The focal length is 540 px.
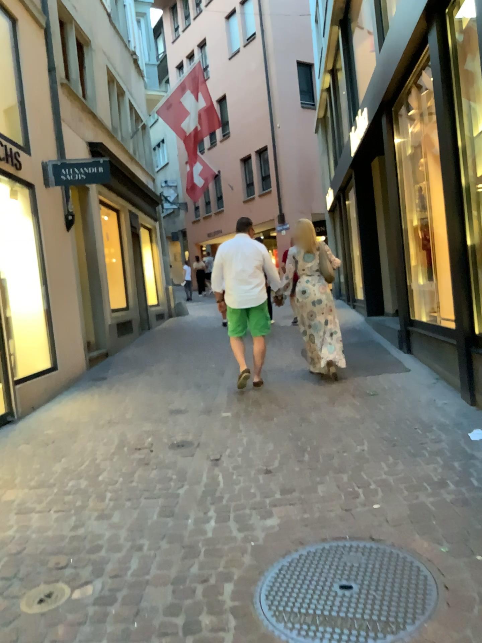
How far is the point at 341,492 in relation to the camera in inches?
116

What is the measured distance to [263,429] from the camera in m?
4.24

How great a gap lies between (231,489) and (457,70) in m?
3.49

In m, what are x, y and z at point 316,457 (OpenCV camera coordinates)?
(0.50, 0.93, 3.51)

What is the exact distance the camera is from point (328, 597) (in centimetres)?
208

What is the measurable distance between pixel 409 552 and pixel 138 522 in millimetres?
1395

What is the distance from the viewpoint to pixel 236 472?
3.43m

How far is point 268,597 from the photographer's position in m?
2.10

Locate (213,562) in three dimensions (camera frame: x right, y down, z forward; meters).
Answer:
(-0.12, 1.11, 2.42)

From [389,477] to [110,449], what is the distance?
6.85 feet

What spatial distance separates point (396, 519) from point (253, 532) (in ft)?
2.27

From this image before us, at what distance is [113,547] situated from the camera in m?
2.64

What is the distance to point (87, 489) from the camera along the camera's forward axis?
11.0ft

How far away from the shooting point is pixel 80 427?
4.69 meters

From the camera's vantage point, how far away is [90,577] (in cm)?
240

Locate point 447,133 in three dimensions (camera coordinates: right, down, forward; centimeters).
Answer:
(158, -138, 411)
